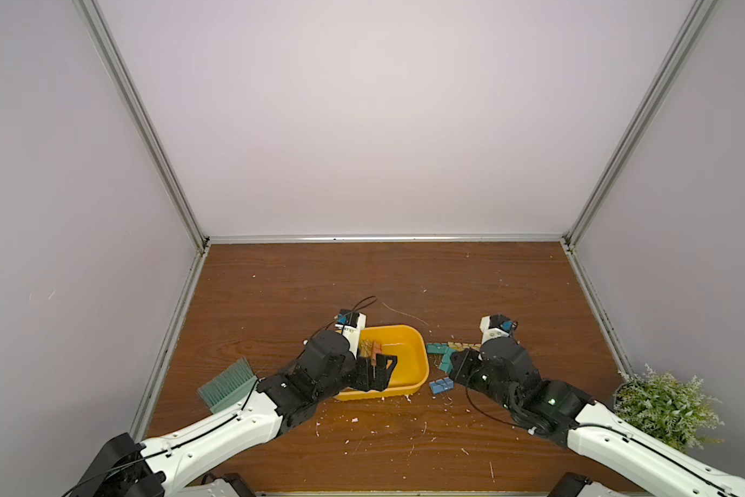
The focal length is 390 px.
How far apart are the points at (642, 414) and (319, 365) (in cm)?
59.3
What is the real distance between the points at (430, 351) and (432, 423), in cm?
17.1
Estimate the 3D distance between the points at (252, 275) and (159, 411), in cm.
42.5
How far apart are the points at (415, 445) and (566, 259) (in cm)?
74.3
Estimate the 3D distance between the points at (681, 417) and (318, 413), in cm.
69.4
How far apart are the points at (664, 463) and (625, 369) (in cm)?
61.8
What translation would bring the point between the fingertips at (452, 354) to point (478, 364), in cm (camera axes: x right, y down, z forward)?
2.2, -0.4, -10.5
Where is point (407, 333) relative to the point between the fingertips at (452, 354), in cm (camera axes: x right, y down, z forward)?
-8.0, -2.6, 12.8
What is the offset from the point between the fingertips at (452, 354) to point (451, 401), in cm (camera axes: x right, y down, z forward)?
1.7, 12.6, 9.0
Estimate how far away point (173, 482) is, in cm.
43.7
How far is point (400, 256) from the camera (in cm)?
120.3
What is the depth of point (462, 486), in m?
0.79
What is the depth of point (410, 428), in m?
0.86
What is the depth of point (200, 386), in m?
0.92
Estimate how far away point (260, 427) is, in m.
0.54
